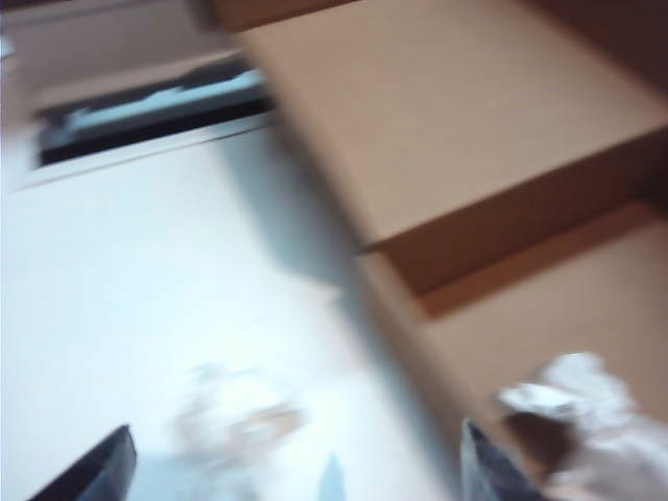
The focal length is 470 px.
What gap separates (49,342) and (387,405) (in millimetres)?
172

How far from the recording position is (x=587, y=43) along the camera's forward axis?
0.898 ft

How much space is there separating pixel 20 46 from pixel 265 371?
298 millimetres

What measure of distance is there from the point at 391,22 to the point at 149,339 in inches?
9.48

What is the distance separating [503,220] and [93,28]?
12.48 inches

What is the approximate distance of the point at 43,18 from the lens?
0.328 m

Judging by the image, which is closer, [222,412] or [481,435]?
[481,435]

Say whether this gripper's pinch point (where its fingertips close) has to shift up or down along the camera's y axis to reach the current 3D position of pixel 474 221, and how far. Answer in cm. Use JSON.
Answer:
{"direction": "up", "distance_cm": 5.2}

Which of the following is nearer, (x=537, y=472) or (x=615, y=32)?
(x=537, y=472)

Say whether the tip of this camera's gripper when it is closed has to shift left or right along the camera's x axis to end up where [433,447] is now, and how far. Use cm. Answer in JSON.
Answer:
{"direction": "right", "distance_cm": 5.0}

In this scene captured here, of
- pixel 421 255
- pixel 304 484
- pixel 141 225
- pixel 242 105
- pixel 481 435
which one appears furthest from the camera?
pixel 242 105

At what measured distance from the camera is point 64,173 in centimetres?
30.8

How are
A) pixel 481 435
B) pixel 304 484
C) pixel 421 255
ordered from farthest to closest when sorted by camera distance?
pixel 421 255 > pixel 304 484 > pixel 481 435

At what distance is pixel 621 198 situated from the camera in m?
0.284

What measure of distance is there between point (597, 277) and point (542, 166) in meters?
0.077

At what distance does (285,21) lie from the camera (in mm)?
308

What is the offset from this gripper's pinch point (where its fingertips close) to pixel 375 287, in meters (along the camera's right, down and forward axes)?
(0.023, -0.023, 0.107)

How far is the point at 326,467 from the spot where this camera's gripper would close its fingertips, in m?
0.125

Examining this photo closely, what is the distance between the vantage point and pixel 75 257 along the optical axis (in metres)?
0.271

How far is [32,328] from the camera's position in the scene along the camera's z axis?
24.5 centimetres

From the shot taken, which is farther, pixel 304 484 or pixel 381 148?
pixel 381 148

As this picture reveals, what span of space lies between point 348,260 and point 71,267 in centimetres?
15.5

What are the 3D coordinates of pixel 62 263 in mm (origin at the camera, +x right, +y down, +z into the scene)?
(-158, 7, 268)

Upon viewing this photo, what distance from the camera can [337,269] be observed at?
26.7 centimetres

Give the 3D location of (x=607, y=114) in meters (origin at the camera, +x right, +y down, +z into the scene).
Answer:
(0.141, -0.073, 0.253)

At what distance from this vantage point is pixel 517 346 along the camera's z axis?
9.35 inches

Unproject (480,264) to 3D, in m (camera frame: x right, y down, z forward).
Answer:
(0.077, 0.007, 0.265)
